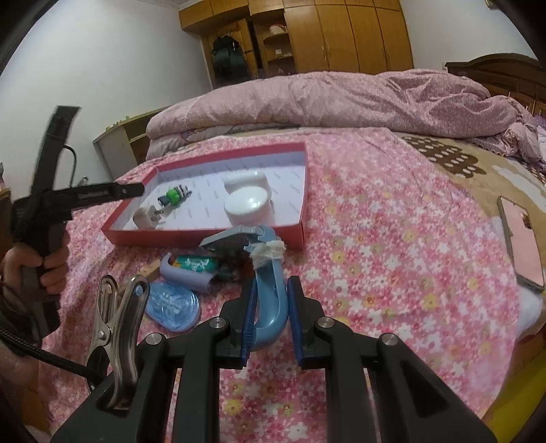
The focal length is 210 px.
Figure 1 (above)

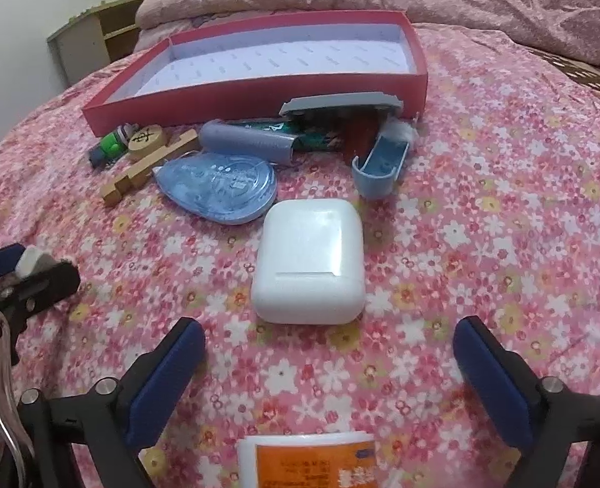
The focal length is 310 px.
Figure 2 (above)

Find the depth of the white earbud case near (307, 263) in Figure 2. The camera is 11.4 centimeters from the white earbud case near (307, 263) in Figure 2.
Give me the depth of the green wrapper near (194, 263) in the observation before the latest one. Roughly 18.6 centimeters from the viewpoint.
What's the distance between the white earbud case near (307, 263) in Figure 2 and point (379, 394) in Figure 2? Best guess: 5.4 centimeters.
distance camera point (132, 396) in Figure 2 About 6.7 centimeters.
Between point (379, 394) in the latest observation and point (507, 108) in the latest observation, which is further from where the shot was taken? Farther: point (507, 108) in the latest observation
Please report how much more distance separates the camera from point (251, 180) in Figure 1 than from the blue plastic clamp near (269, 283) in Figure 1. Just about 8.3 centimeters.
